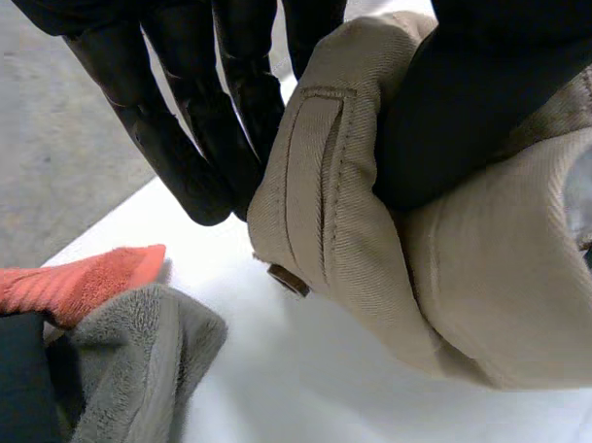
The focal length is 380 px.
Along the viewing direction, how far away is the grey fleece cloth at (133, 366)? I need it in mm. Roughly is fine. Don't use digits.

two hundred thirty-one millimetres

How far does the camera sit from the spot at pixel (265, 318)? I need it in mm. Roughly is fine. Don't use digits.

two hundred sixty millimetres

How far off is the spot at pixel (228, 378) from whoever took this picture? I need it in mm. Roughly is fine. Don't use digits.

two hundred thirty-five millimetres

